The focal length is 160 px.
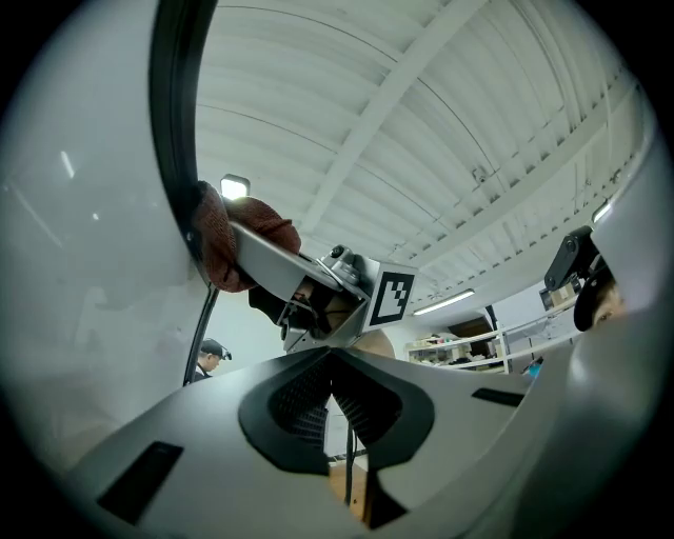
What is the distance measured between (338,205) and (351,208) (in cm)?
12.6

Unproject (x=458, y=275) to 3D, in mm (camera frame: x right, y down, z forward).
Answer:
(2194, 174, 2361)

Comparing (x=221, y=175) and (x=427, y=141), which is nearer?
(x=427, y=141)

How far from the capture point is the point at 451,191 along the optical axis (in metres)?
1.16

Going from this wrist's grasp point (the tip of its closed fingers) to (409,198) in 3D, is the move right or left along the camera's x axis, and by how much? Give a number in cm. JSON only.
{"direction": "right", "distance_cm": 67.6}

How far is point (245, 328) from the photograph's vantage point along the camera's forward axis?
78.64 inches

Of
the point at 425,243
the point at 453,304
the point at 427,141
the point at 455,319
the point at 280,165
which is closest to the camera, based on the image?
the point at 427,141

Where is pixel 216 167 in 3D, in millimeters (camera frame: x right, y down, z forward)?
(-1053, -880, 1103)

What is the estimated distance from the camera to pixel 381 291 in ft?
0.49

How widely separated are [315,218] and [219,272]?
1379 millimetres

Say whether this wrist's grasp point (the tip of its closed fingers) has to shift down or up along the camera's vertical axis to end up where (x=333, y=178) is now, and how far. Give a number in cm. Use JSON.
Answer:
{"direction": "up", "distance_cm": 72.7}

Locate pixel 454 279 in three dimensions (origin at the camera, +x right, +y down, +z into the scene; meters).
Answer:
(2.211, 0.259, 2.489)

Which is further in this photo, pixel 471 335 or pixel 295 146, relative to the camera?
pixel 471 335

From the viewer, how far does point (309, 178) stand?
1220 millimetres

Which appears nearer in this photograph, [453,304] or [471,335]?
[453,304]

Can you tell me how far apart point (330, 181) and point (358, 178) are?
238 mm

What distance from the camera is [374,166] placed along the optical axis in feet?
3.58

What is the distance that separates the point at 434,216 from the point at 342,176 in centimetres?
102.5

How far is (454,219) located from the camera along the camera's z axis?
141.3 centimetres

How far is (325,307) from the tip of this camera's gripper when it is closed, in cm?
4.6

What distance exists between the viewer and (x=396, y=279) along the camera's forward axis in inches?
6.22

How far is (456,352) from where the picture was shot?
2.37 metres

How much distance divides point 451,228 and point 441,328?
4149mm

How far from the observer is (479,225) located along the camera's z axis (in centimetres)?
128.4

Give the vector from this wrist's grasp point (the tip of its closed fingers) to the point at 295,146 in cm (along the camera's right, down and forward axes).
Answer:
(-28.7, -92.8, 88.4)

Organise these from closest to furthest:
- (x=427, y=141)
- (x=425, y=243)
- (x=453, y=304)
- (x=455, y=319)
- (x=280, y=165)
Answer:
(x=427, y=141)
(x=280, y=165)
(x=425, y=243)
(x=453, y=304)
(x=455, y=319)

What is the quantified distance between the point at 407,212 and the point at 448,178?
0.49 meters
